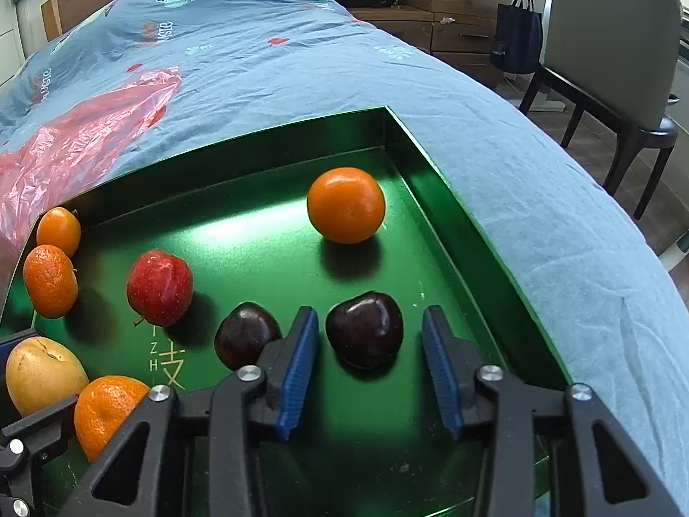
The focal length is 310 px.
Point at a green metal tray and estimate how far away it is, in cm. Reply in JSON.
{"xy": [432, 176], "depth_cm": 15.5}
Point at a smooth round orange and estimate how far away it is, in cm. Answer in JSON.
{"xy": [346, 204], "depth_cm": 13.5}
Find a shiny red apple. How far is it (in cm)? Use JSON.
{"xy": [159, 286], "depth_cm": 11.2}
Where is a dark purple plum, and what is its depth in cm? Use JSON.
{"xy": [364, 329], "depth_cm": 10.7}
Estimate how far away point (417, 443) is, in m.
0.098
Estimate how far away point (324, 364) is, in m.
0.120
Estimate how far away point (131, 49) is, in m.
0.622
